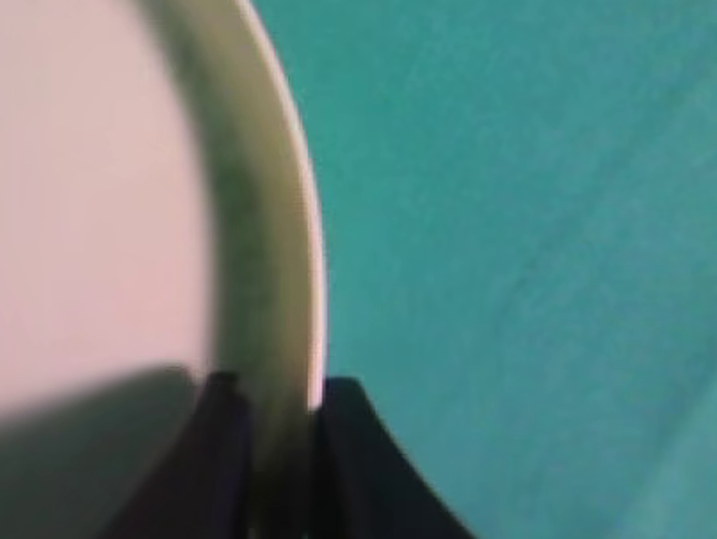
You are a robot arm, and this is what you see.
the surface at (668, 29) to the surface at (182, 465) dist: 109 mm
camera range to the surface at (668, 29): 148 mm
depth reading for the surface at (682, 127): 147 mm
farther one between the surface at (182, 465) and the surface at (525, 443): the surface at (525, 443)
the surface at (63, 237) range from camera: 117 mm
